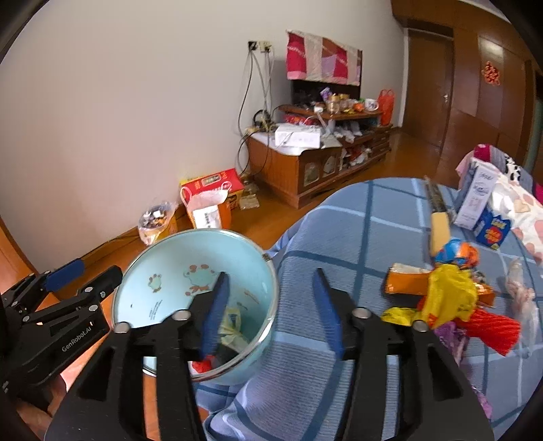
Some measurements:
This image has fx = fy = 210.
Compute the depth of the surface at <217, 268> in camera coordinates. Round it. Around 35 cm.
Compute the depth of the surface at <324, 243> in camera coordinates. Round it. Around 26 cm.
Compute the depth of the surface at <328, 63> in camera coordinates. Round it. Around 118 cm.
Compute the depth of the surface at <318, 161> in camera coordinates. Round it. Around 121 cm.
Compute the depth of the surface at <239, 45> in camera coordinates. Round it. Around 95 cm.
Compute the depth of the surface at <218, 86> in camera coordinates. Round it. Around 105 cm.
